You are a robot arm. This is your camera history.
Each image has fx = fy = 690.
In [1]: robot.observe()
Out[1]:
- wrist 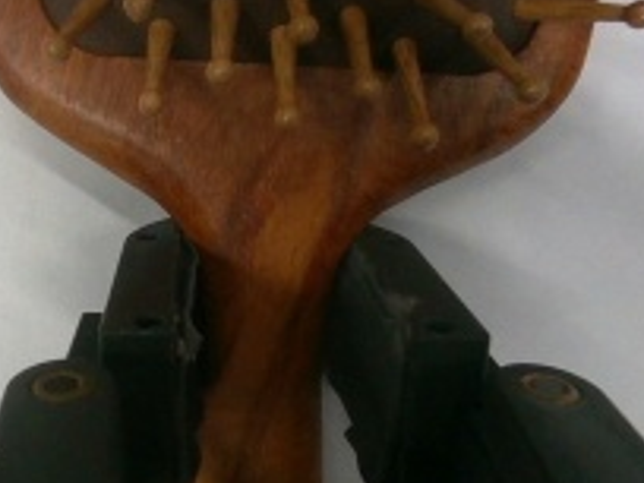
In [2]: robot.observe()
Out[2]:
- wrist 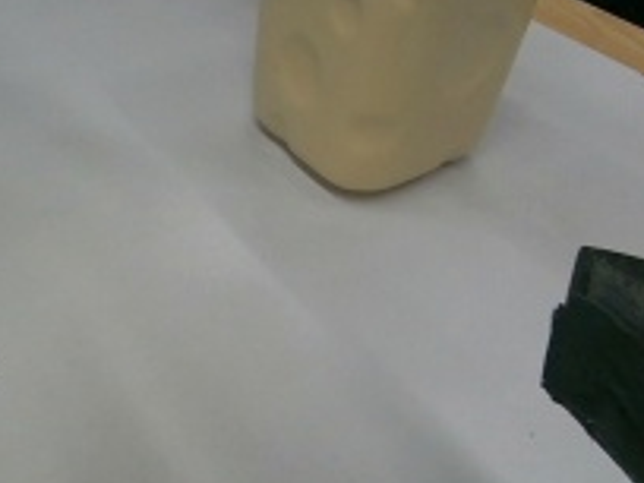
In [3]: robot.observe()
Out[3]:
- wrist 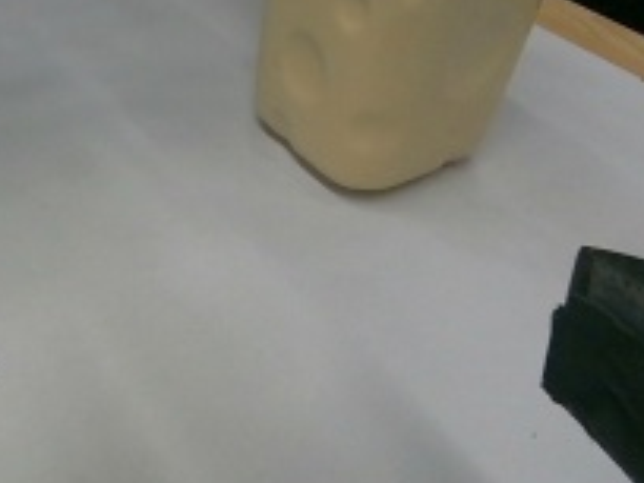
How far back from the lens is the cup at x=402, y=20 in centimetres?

23.2

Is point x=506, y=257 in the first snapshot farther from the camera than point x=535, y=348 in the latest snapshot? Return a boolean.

false

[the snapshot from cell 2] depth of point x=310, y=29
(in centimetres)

25.4

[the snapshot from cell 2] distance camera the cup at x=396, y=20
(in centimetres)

23.1

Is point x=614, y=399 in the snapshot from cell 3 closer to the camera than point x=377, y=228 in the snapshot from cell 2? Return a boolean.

true

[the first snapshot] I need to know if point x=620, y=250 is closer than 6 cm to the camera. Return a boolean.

false

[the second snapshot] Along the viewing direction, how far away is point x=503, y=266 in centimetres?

27.6

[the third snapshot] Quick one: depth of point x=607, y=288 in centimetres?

8.8

